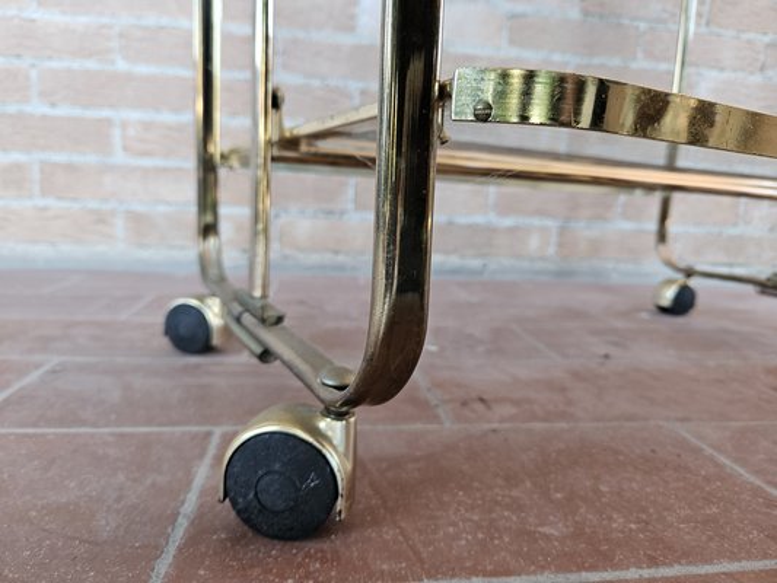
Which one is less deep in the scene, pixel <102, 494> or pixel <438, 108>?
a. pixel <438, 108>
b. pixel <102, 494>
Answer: a.
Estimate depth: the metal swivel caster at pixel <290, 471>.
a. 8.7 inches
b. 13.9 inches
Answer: b.
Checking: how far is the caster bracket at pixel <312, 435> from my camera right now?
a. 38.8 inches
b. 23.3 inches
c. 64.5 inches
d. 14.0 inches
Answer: d.
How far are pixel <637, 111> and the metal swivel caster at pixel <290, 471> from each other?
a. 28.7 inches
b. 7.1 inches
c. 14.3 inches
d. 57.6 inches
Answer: b.
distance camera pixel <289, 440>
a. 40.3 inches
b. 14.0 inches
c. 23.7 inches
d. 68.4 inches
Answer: b.
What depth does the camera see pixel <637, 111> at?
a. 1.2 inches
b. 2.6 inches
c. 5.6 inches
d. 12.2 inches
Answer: d.
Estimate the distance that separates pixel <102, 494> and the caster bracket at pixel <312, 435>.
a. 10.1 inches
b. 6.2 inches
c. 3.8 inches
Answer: c.
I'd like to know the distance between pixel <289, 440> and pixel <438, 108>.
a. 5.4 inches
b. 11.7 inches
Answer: a.
